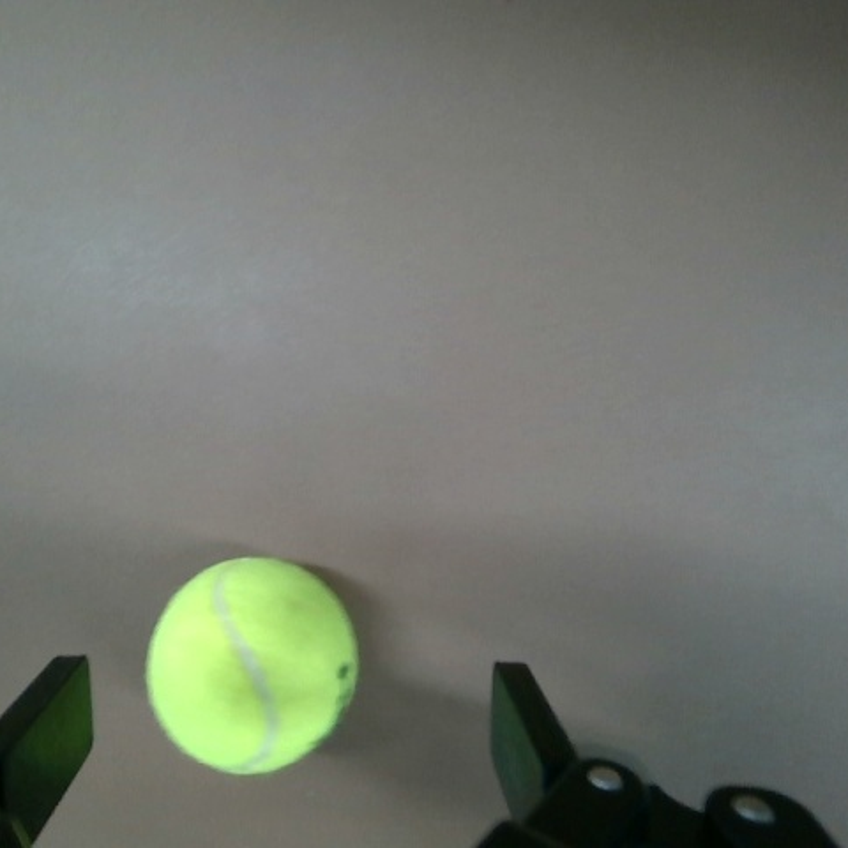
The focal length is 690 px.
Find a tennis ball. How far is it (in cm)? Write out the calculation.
Pixel: (253, 645)
Edge pixels: (252, 559), (252, 772)
Size in the image = 772 - 559 = 213 px
Actual size ~ 6.1 cm
Depth = focal length * actual size / size in the image = 690 * 6.1 / 213 = 19.8 cm
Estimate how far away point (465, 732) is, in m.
0.245
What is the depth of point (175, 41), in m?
0.255
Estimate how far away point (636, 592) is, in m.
0.238
